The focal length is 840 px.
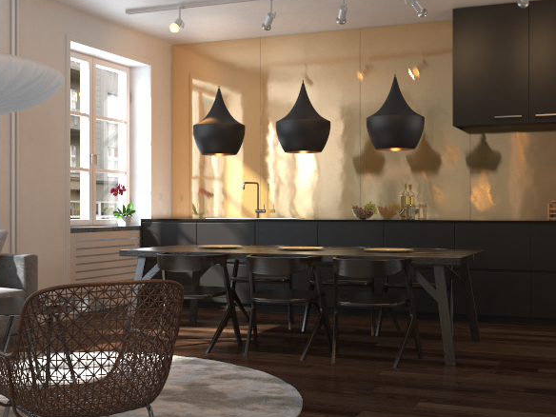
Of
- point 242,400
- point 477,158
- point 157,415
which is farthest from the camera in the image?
point 477,158

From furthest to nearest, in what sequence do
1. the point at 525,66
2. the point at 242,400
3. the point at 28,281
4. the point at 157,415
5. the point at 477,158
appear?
the point at 477,158 → the point at 525,66 → the point at 28,281 → the point at 242,400 → the point at 157,415

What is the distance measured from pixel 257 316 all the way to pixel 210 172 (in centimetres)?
199

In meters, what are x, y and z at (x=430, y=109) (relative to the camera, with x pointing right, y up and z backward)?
(1.47, 0.96, -8.18)

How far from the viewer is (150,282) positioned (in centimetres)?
319

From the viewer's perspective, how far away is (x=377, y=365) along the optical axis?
5351 millimetres

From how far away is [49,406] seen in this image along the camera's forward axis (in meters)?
3.06

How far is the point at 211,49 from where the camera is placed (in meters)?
9.04

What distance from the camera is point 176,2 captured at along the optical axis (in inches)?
288

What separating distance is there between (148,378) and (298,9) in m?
5.06

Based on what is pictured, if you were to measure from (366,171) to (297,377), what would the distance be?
3.81 m

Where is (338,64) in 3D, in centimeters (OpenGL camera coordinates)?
(61, 145, -852)

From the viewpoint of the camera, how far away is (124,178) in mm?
17814

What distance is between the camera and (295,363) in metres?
5.39

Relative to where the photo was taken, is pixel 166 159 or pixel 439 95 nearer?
pixel 439 95

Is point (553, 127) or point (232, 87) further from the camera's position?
point (232, 87)

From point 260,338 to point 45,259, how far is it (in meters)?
2.07

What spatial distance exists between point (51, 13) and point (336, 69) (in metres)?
2.88

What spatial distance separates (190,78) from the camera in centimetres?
913

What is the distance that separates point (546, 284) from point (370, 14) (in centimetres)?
289

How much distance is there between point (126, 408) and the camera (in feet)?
10.5

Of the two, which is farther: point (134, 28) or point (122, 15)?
point (134, 28)

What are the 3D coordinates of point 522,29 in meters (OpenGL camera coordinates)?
(2.11, 1.56, -7.42)
